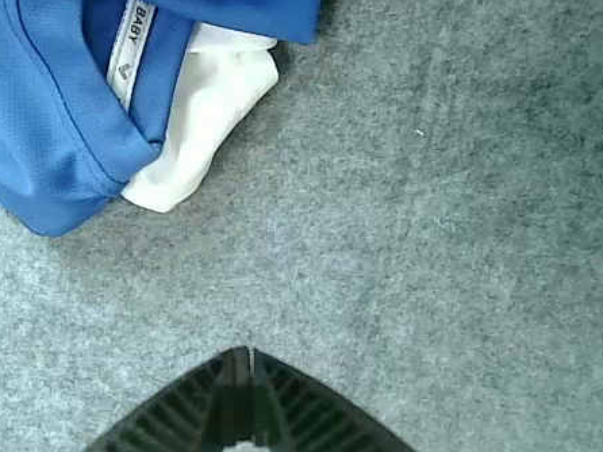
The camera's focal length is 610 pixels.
How far do you reckon the white shirt at <200, 123> is from the blue shirt at <33, 96>? A rough figure will do. -> Approx. 60 mm
Please compute the straight-line distance between point <30, 391> and point <421, 33>. A rough figure will do. -> Approx. 238 mm
At what distance from the camera does the white shirt at <200, 123> appear? A rough figure will do. -> Approx. 235 mm
Out of point <30, 391> and the blue shirt at <33, 96>, which one is the farther away? -> Point <30, 391>
what is distance of point <60, 182> to the camera
A rough figure will do. -> Approx. 226 mm
